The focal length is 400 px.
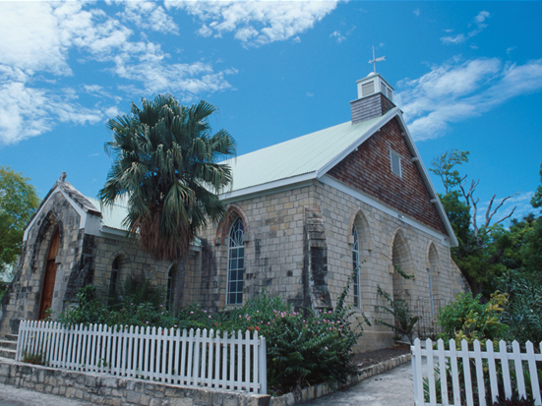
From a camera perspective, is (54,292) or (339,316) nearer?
(339,316)

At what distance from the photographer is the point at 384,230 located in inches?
632

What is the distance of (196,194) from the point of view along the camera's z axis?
11969 millimetres

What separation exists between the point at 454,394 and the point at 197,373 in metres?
4.26

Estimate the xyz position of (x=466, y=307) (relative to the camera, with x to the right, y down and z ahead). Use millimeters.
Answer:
(4122, 2199, 8710)

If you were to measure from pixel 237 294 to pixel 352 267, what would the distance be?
4.15 metres

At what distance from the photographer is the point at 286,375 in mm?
7731

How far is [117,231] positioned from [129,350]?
217 inches

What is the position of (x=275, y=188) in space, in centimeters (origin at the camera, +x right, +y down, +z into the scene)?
(16, -50, 1358)

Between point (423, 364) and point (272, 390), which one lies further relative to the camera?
point (423, 364)

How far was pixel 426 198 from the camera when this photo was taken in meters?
20.6

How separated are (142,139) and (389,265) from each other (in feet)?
33.4

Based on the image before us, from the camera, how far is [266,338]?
770cm

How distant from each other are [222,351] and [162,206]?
510 cm

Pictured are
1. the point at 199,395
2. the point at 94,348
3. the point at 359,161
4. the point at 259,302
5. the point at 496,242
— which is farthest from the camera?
the point at 496,242

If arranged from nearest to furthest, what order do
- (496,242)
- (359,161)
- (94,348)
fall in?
(94,348) → (359,161) → (496,242)

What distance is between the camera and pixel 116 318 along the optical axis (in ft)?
31.4

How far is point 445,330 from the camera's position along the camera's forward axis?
9.22 meters

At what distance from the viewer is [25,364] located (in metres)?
9.62

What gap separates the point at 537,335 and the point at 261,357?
185 inches

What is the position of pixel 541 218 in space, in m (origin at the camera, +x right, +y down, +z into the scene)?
(14.61, 0.85, 22.51)

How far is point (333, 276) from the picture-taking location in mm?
12863

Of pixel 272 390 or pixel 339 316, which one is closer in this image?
pixel 272 390
